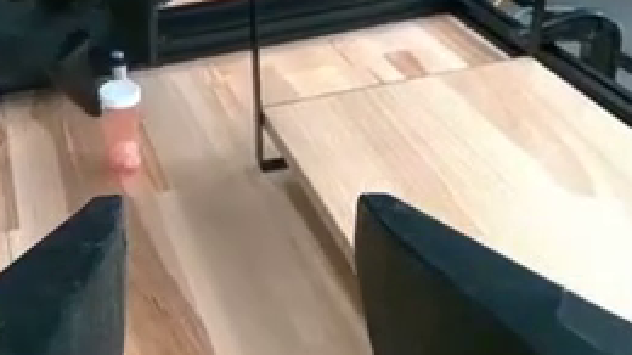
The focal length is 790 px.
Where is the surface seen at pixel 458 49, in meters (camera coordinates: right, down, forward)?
(0.114, -0.107, 0.673)

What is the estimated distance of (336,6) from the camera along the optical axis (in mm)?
713

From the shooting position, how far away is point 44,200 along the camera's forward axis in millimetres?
496

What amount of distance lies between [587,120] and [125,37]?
28.5 centimetres

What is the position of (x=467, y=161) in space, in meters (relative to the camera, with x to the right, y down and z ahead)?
(0.083, -0.010, 0.468)

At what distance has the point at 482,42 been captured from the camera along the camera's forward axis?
2.236ft

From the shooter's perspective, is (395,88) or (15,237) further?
(395,88)

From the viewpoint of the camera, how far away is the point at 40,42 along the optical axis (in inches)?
16.49

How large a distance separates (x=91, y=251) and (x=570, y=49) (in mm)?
614

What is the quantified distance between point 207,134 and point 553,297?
1.625ft

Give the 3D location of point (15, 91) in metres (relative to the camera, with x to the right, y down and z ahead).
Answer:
(-0.242, -0.069, 0.603)

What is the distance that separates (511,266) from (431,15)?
663 mm

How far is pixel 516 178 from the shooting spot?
45.5 centimetres

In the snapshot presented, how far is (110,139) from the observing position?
520 mm

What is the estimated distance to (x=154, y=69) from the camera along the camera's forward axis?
0.640 m

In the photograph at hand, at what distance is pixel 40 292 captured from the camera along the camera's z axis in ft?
0.238

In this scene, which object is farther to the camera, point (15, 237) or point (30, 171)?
point (30, 171)

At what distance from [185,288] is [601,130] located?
261mm

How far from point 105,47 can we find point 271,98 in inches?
6.41

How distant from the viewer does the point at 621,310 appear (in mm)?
381
